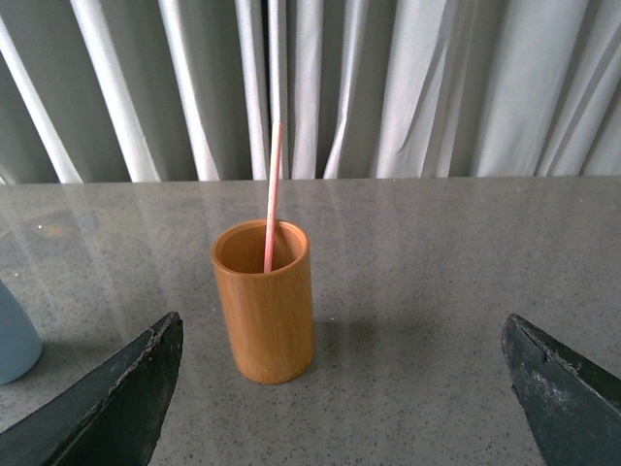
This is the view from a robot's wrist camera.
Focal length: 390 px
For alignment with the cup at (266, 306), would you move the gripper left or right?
left
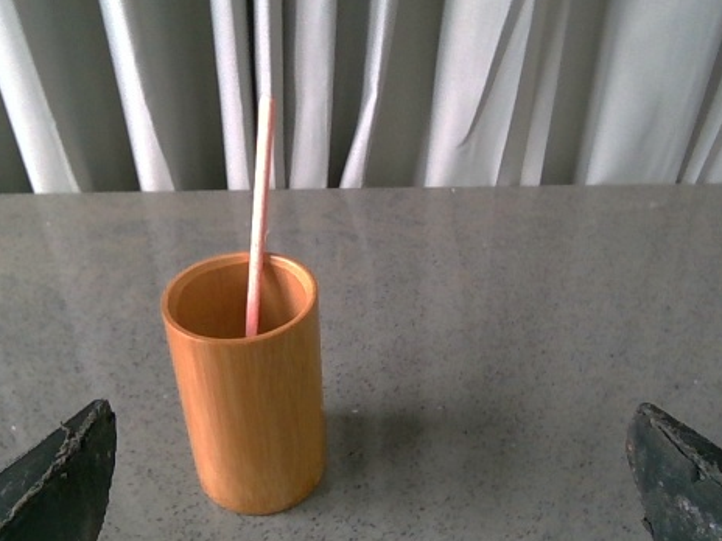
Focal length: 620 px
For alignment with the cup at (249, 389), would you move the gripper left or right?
left
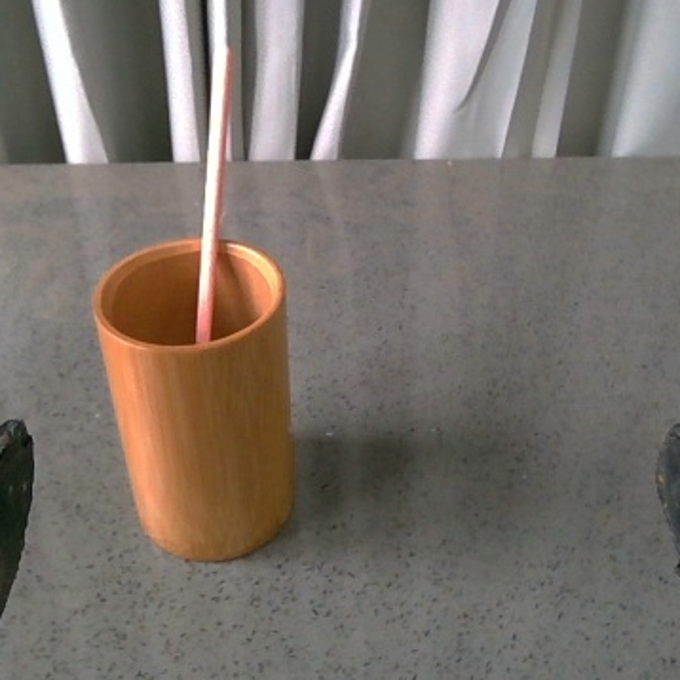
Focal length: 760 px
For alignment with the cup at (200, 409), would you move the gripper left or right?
left
